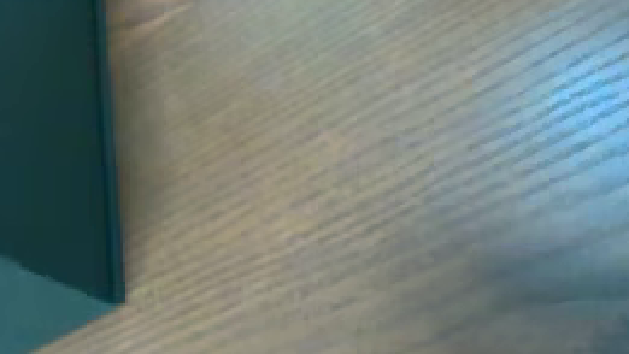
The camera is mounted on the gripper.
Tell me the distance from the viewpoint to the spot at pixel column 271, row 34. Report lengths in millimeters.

277

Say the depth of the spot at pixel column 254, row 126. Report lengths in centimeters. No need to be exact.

26

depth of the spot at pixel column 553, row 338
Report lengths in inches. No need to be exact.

7

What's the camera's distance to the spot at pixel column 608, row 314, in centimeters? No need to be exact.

17

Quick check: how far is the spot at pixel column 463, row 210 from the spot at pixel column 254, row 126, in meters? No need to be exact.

0.08

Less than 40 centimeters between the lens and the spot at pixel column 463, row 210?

yes

